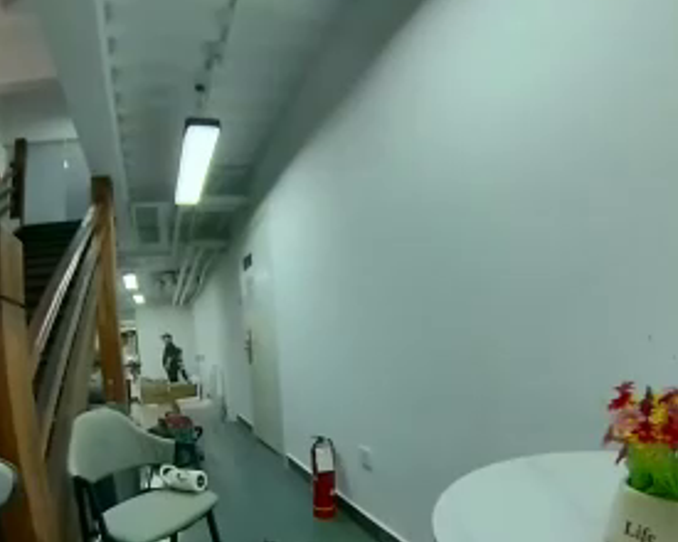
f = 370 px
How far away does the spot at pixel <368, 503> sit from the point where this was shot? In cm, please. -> 161.2 centimetres.
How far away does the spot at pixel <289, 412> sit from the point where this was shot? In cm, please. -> 264.5 centimetres.
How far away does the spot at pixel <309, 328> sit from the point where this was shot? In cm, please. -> 231.1 centimetres.
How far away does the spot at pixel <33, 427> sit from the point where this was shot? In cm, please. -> 55.0 centimetres.
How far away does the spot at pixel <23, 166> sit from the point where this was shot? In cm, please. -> 389.3 centimetres.
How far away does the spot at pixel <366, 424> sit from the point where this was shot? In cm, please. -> 167.7 centimetres.
